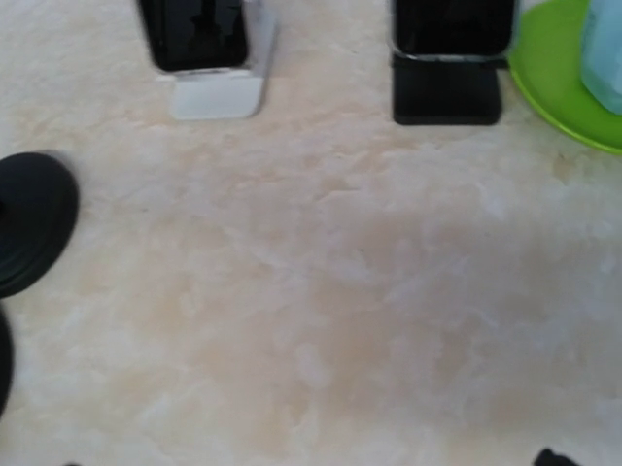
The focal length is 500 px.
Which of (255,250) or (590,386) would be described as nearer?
(590,386)

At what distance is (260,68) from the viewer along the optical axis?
1.130 feet

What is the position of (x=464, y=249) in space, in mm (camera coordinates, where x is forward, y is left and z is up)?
(267, -87, -9)

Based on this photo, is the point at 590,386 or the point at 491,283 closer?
the point at 590,386

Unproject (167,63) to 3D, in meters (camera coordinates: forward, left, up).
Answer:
(0.314, 0.093, 0.113)

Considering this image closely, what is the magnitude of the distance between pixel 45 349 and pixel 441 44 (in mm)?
299

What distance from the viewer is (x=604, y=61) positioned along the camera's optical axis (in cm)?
25.3

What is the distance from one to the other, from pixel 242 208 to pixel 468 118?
0.501 feet

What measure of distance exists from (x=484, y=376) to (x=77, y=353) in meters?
0.229

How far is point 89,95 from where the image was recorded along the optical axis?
0.376 metres

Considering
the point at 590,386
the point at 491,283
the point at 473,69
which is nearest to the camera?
the point at 590,386

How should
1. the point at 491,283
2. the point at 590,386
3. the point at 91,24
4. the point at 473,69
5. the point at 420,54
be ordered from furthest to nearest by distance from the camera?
the point at 91,24 > the point at 473,69 > the point at 420,54 > the point at 491,283 > the point at 590,386

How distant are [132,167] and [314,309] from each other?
0.166 meters

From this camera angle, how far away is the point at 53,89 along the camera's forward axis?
388 millimetres

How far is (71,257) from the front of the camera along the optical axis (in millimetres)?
306

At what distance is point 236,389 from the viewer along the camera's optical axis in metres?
0.252

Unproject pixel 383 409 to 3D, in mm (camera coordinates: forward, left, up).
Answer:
(236, -38, -87)

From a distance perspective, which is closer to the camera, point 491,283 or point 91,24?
point 491,283

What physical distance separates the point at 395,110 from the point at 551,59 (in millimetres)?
118

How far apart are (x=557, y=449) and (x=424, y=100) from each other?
21.8cm

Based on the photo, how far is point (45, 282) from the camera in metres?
0.301

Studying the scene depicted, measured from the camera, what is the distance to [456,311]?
9.93 inches

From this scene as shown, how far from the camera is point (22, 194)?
314 mm
